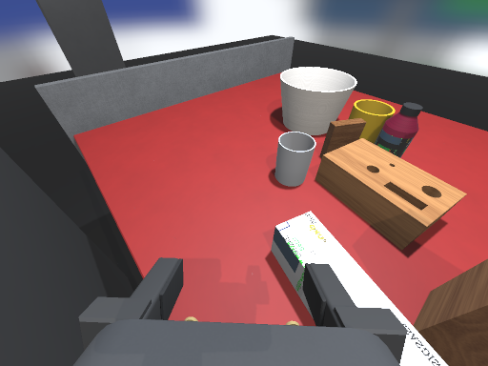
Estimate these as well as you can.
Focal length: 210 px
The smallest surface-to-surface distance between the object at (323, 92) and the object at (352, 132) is 2.6 inches.
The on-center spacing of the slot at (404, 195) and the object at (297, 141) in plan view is 7.0 inches.
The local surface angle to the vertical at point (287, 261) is 0 deg.
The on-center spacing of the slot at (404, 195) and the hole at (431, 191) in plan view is 1.7 inches.
